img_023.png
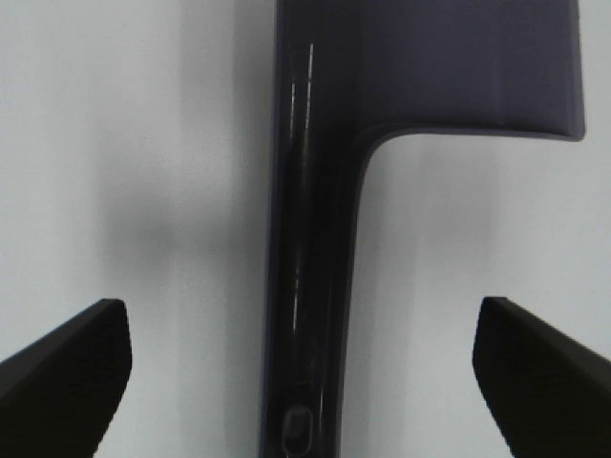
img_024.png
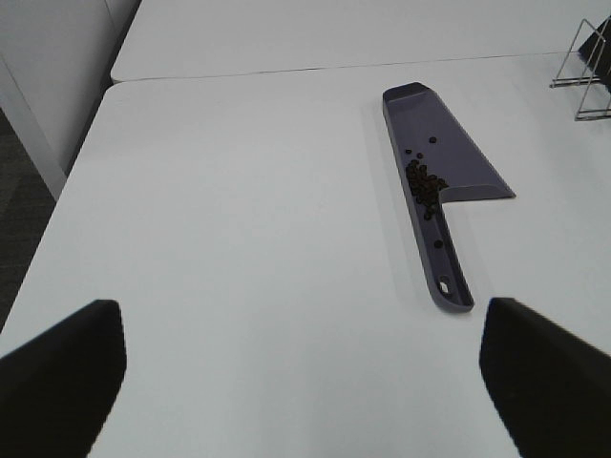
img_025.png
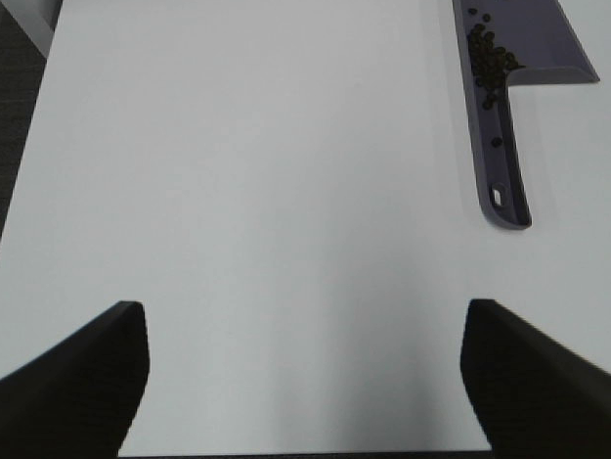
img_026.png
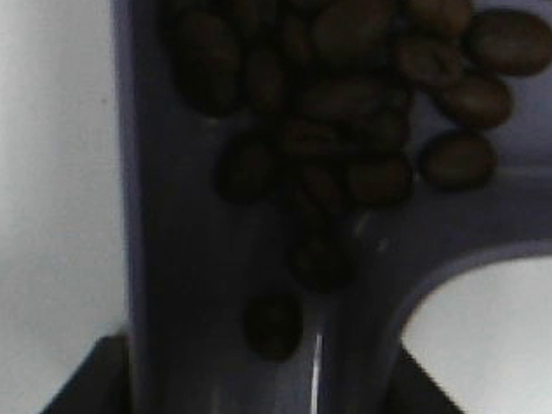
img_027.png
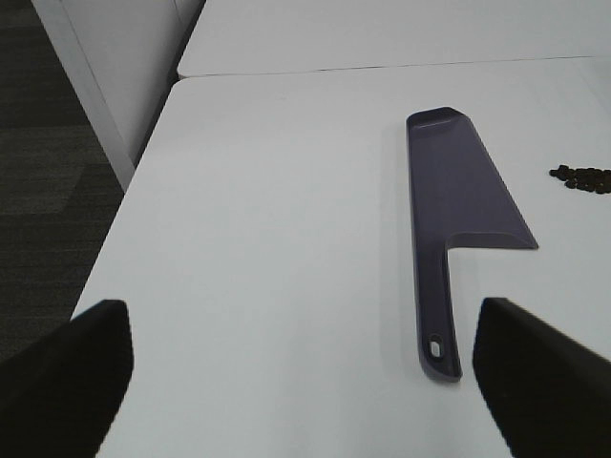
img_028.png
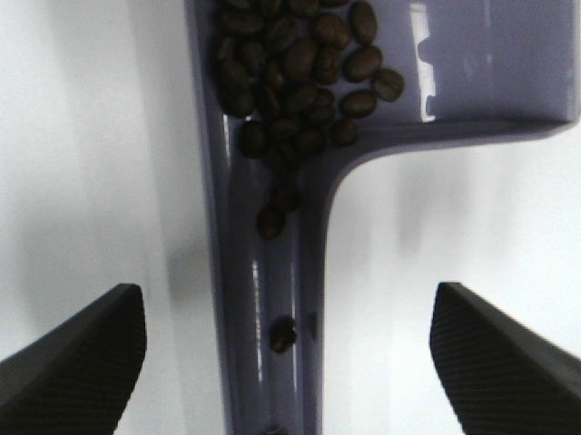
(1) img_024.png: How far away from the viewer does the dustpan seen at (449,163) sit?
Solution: 22.0in
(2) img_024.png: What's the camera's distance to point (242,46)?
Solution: 29.6in
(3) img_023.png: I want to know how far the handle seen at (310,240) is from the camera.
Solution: 7.2in
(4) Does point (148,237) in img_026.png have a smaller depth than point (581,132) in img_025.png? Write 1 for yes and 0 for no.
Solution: 1
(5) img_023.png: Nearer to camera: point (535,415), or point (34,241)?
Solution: Point (535,415)
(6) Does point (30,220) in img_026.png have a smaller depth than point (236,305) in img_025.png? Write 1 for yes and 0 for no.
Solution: 1
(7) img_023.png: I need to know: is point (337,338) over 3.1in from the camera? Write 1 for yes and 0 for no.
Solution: 1
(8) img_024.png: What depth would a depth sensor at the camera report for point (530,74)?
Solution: 26.4in
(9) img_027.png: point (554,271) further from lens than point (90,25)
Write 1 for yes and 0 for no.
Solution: 0
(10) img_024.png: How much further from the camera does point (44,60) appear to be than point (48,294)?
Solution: 4.6in
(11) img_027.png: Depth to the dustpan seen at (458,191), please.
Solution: 20.1in
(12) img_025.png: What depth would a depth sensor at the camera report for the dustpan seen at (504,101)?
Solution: 16.2in
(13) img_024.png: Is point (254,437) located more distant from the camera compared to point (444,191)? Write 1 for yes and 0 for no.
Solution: 0
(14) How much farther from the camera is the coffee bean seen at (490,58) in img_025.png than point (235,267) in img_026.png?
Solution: 12.2in
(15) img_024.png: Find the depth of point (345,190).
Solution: 20.7in
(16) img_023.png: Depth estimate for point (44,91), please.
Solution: 6.7in
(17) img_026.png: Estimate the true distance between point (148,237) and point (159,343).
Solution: 0.6in
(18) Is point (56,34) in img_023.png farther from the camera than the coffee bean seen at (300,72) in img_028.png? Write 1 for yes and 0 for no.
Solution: 1
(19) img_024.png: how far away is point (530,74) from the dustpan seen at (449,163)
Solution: 9.0in
